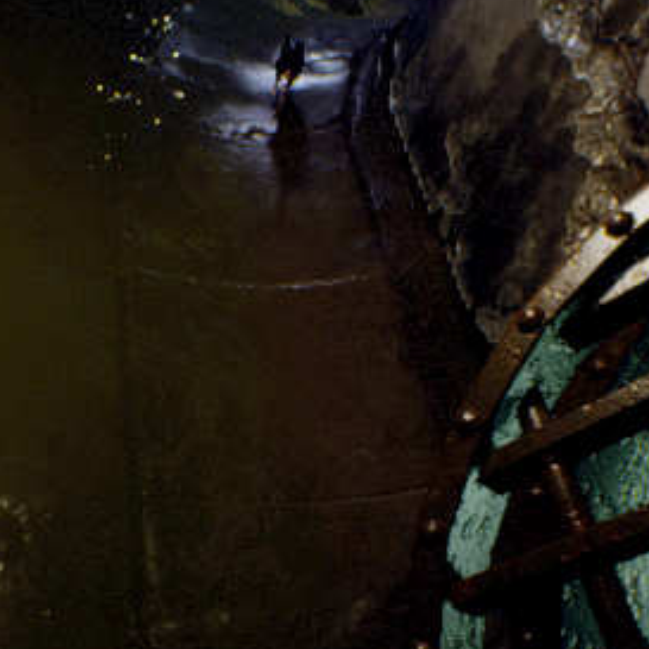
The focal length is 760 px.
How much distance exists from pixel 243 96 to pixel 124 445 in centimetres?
274

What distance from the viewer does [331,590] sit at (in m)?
2.86

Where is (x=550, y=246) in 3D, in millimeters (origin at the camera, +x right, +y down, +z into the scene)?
(930, -296, 3340)

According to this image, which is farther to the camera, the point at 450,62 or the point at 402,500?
the point at 450,62

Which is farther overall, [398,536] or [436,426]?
[436,426]

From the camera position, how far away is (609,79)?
129 inches

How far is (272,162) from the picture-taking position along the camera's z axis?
4.56 m

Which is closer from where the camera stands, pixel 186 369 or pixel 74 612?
pixel 74 612

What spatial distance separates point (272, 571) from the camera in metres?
2.83

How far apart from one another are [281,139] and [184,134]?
22.7 inches

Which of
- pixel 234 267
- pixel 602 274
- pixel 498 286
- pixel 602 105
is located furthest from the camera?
pixel 234 267

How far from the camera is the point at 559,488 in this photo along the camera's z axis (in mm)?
1926

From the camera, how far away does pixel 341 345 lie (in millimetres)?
3707

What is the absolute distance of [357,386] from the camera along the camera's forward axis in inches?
140

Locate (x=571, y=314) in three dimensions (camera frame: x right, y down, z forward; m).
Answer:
(0.65, -0.01, 2.10)

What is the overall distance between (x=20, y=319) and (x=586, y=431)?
7.82 feet

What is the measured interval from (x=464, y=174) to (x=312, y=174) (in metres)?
0.94

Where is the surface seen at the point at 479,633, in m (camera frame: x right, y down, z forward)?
(0.42, 0.85, 2.00)

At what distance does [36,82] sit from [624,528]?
394 centimetres

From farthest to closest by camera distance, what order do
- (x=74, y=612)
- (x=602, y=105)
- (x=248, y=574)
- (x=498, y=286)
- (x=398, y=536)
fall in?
1. (x=498, y=286)
2. (x=602, y=105)
3. (x=398, y=536)
4. (x=248, y=574)
5. (x=74, y=612)

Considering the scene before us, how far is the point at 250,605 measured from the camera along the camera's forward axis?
8.88 ft

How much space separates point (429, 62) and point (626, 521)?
3259 mm

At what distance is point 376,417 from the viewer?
135 inches
